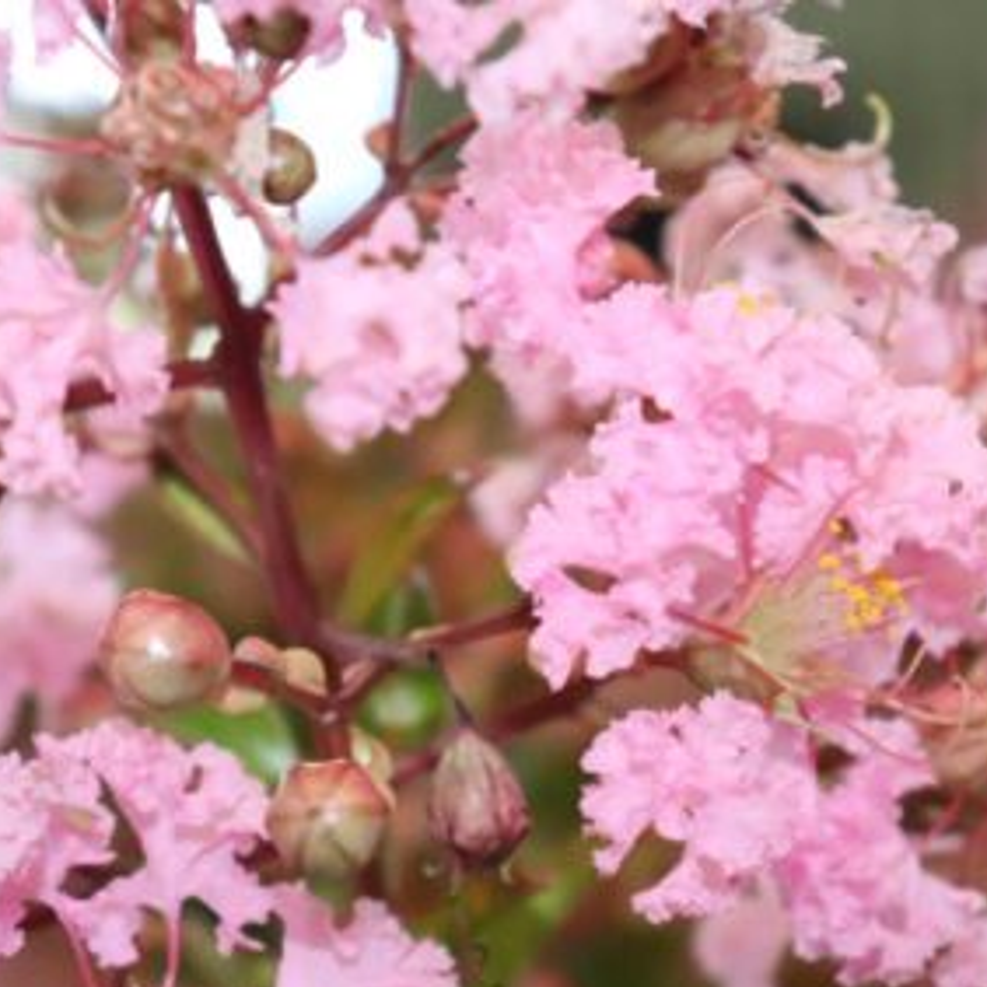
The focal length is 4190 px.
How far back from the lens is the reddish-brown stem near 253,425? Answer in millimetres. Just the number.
259
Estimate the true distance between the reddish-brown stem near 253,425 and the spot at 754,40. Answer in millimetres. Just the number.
39
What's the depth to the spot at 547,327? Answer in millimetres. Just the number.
244
